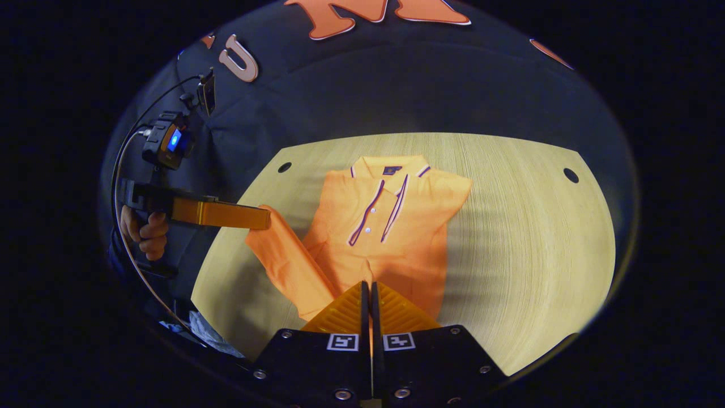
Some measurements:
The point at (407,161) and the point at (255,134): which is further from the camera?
the point at (255,134)

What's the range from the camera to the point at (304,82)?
37.8 centimetres

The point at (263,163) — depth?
75.2 centimetres

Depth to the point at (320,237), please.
30.1 centimetres

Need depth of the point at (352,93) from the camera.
39.3 centimetres

